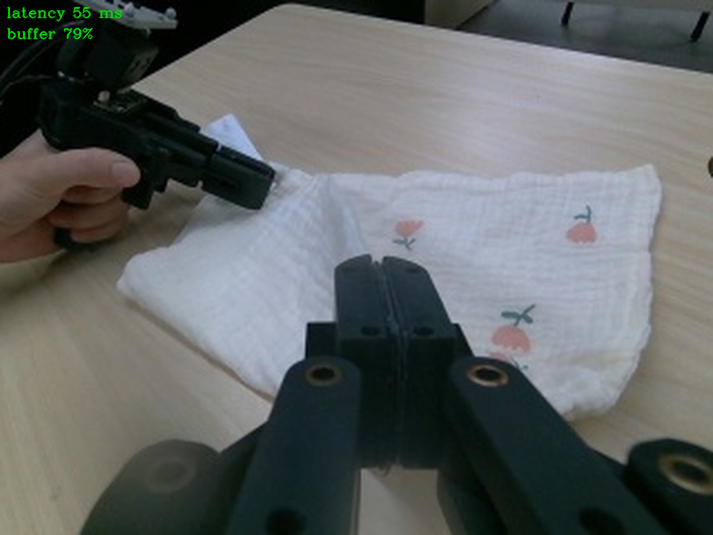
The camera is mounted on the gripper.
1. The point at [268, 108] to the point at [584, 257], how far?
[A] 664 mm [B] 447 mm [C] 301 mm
[C]
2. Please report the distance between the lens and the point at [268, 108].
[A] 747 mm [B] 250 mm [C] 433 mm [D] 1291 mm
[C]
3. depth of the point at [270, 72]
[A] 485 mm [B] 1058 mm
[A]
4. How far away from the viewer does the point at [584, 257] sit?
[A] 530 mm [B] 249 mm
[B]
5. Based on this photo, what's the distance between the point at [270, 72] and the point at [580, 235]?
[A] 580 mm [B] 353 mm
[B]
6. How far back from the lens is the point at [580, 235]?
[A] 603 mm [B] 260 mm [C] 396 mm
[B]
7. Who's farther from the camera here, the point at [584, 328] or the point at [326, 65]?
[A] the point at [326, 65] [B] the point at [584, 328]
[A]
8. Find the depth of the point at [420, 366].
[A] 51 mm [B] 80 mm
[B]
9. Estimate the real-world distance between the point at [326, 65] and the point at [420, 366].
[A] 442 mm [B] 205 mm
[A]
